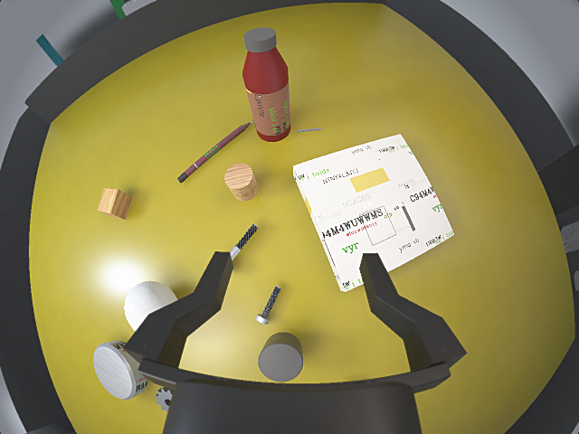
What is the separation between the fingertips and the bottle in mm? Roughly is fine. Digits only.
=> 179
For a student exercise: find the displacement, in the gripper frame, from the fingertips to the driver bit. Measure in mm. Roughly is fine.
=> right by 19, up by 25, forward by 237
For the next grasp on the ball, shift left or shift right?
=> left
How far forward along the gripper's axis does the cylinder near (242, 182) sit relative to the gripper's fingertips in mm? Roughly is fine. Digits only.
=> 140
